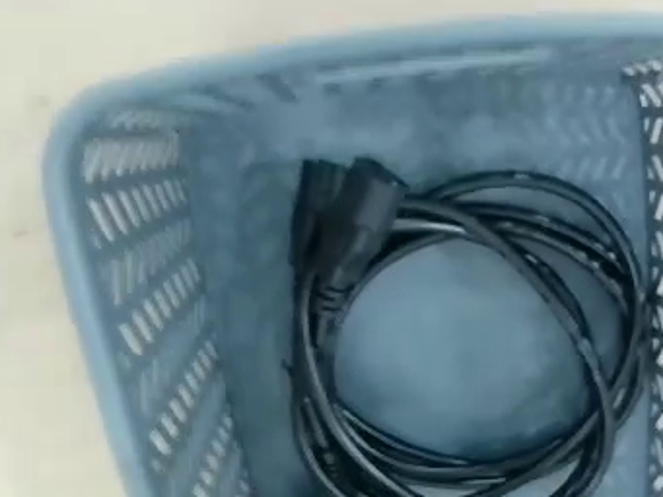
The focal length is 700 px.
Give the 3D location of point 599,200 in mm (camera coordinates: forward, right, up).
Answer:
(298, 118, 23)

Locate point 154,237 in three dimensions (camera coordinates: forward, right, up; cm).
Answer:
(24.8, -6.3, 0.5)

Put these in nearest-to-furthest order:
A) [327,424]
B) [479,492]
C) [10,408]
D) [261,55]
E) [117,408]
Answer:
[261,55] < [117,408] < [327,424] < [479,492] < [10,408]

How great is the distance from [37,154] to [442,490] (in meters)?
0.244

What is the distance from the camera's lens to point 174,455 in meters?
0.227

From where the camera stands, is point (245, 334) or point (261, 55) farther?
point (245, 334)

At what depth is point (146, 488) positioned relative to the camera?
0.646 ft

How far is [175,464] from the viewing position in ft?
0.738

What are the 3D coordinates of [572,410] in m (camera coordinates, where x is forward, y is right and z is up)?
(0.318, 0.115, -0.076)

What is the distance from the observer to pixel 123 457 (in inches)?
7.63

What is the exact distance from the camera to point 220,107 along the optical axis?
0.853ft

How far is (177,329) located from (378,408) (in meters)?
0.109

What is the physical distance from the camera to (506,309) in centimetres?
30.9

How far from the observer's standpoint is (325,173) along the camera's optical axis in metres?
0.286

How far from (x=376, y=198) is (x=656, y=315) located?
0.498 feet

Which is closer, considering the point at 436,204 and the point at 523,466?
the point at 436,204

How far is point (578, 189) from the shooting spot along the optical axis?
0.289 metres

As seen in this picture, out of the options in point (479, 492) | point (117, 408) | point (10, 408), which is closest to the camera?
point (117, 408)

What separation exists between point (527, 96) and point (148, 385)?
0.192 metres

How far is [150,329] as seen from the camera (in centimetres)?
22.8

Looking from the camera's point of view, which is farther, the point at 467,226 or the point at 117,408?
the point at 467,226

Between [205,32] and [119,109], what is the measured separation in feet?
0.416

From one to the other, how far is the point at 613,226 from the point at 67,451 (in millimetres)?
280
